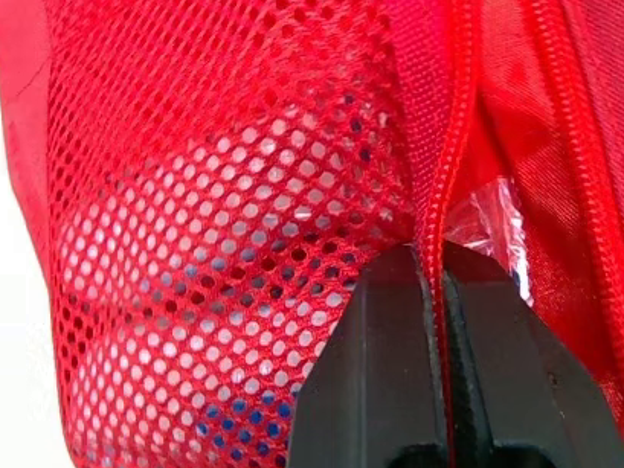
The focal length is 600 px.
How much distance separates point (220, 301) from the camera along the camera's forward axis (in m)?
0.116

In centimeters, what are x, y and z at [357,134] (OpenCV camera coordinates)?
(0.8, -1.7, 10.3)

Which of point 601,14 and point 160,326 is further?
point 160,326

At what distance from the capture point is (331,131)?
10.4 cm

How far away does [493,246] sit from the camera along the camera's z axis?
3.94 inches

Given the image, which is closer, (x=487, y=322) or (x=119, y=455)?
(x=487, y=322)

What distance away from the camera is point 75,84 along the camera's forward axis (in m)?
0.145

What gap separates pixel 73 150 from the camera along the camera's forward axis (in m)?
0.143

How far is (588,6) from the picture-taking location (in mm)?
94

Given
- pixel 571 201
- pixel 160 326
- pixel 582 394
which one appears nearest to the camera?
pixel 582 394

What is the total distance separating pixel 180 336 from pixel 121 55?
0.208 ft

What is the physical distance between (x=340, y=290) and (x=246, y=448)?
0.113 feet

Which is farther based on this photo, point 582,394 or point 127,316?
point 127,316

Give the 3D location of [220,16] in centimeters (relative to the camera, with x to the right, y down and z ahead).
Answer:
(-1.8, -4.3, 11.8)

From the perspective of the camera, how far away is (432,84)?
0.308ft

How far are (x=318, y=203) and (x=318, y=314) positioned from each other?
20 mm

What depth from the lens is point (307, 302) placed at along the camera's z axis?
0.108 meters

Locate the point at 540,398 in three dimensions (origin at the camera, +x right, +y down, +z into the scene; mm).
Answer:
(24, 17, 62)

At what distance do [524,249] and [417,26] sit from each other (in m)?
0.041

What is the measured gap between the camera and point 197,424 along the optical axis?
4.60 inches

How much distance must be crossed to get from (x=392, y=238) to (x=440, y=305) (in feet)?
0.070

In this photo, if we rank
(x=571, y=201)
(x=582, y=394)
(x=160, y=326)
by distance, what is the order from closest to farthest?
(x=582, y=394) → (x=571, y=201) → (x=160, y=326)

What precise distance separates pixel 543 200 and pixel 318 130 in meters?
0.040
